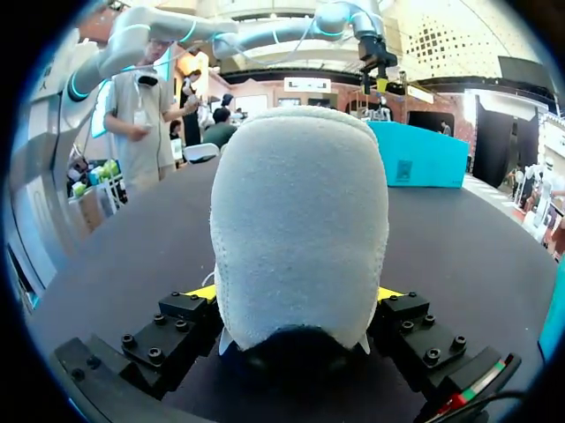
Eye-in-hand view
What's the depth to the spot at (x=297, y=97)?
221.9in

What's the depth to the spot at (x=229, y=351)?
2.4in

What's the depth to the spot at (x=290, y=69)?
203.3in

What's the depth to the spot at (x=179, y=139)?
84.0in

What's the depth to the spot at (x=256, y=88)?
212.8in

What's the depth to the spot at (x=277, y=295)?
2.1in

